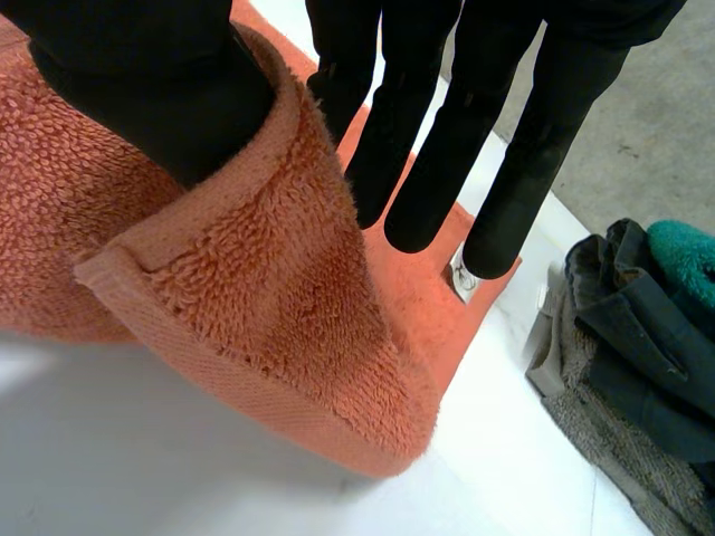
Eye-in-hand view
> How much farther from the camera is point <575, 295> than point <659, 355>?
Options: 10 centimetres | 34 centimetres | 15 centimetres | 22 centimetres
10 centimetres
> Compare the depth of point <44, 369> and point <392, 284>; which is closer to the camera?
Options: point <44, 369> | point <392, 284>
point <44, 369>
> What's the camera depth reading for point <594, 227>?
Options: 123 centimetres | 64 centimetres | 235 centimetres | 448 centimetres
64 centimetres
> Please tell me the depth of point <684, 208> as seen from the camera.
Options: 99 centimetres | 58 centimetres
58 centimetres
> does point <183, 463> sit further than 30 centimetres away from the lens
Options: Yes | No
No
